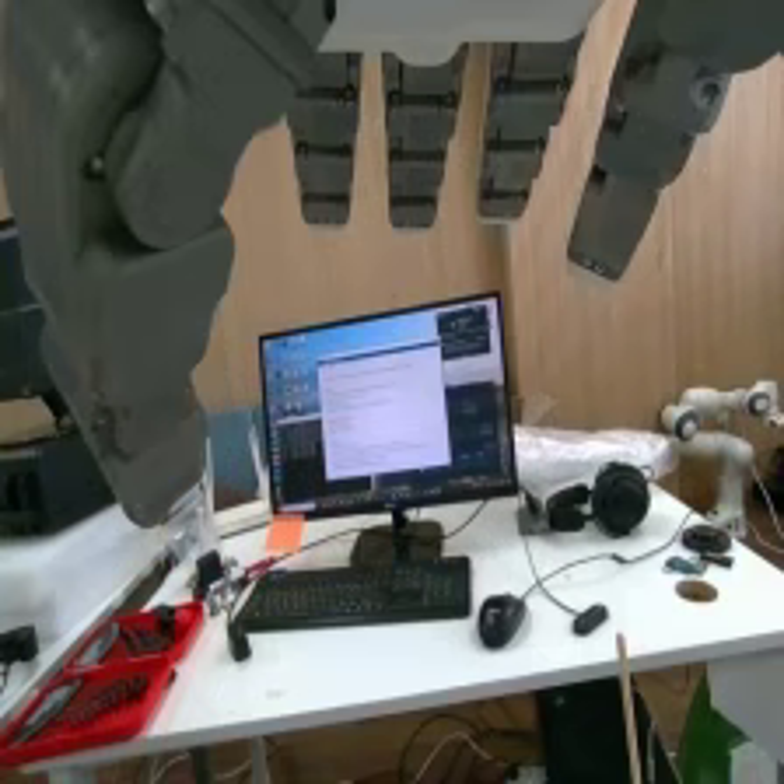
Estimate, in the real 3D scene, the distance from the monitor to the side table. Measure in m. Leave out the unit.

0.43

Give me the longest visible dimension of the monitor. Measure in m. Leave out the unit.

0.53

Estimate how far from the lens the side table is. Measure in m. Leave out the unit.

0.72

